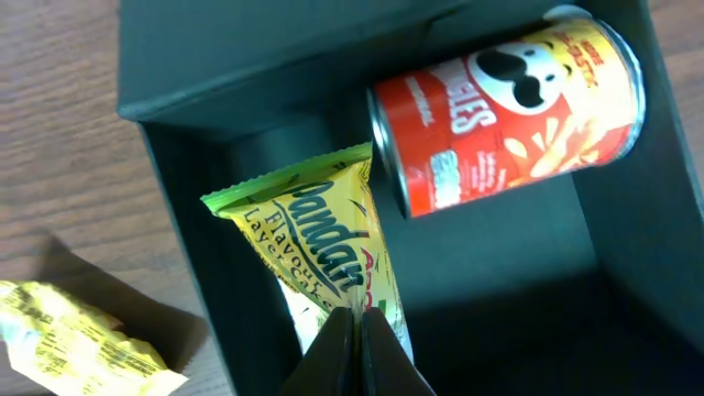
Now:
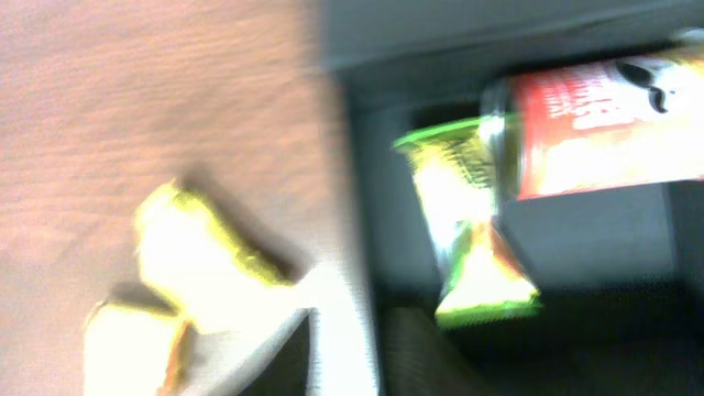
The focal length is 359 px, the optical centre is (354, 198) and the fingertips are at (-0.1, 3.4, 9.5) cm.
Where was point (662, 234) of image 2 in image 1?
[579, 224]
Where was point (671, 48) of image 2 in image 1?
[545, 29]
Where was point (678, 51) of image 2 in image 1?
[550, 31]
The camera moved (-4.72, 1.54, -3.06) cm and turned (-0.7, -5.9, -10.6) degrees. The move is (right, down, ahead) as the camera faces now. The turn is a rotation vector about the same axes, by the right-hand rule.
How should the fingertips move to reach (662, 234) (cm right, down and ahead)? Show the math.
Match in image 1: (579, 224)
Lens distortion: small
With the camera's turn undone = (579, 224) rotated by (0.7, 5.9, 10.6) degrees = (624, 269)
Parallax in x = 624 - 662 = -38 px
Pixels from centre = 624 - 354 = 270 px
Depth = (focal length · move right - pixels from centre · move ahead) / parallax = (359 · (-4.72) - 270 · (-3.06)) / (-38) = (-1694.48 - (-826.2)) / (-38) = -868.28 / (-38) = 22.8 cm
Right of the camera ≈ 19.9 cm
Down from the camera ≈ 2.3 cm
Offset = (right, down, depth) - fingertips = (19.9, 2.3, 22.8) - (-0.1, 3.4, 9.5) = (20.0, -1.1, 13.3) cm
Between the fingers? no
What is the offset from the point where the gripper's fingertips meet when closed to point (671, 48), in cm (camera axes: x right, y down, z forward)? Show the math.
Match in image 1: (545, 29)
Lens distortion: small
With the camera's turn undone = (545, 29) rotated by (0.7, 5.9, 10.6) degrees = (628, 56)
Parallax in x = 628 - 671 = -43 px
Pixels from centre = 628 - 354 = 274 px
Depth = (focal length · move right - pixels from centre · move ahead) / parallax = (359 · (-4.72) - 274 · (-3.06)) / (-43) = (-1694.48 - (-838.44)) / (-43) = -856.04 / (-43) = 19.9 cm
Right of the camera ≈ 17.8 cm
Down from the camera ≈ -8.4 cm
Offset = (right, down, depth) - fingertips = (17.8, -8.4, 19.9) - (-0.1, 3.4, 9.5) = (17.9, -11.8, 10.4) cm
Between the fingers? no
